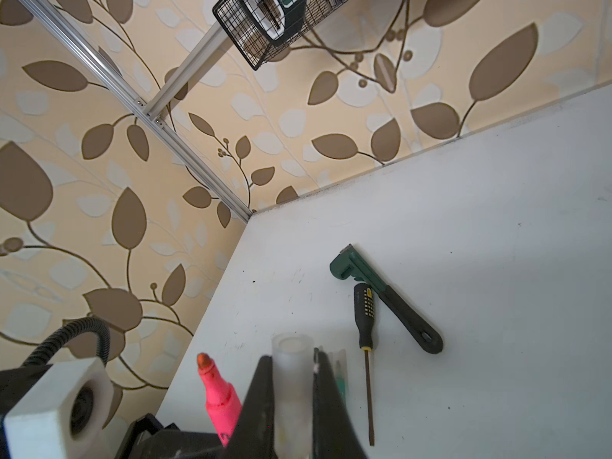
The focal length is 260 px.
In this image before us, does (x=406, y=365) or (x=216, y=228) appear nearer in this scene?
(x=406, y=365)

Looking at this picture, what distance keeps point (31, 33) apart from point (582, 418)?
1070mm

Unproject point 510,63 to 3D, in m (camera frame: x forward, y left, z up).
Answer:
(0.443, -0.339, 0.261)

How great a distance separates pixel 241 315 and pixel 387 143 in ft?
1.632

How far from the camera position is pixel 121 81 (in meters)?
0.648

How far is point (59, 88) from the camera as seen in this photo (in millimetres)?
563

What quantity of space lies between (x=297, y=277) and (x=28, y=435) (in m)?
0.464

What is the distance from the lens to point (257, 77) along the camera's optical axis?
0.561 m

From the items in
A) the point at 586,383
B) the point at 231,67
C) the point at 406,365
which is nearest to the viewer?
the point at 586,383

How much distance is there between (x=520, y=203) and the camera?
378 millimetres

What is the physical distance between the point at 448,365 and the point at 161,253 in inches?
26.79

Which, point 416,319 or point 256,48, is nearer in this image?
point 416,319

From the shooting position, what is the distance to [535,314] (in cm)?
29.6

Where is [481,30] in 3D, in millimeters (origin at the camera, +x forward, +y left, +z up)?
(421, -279, 300)

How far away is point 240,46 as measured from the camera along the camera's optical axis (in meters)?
0.361

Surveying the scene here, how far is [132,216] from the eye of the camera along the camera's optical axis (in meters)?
0.644

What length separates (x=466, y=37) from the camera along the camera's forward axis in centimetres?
43.1

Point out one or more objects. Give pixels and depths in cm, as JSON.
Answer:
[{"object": "pale translucent cap", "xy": [292, 381], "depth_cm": 8.6}]
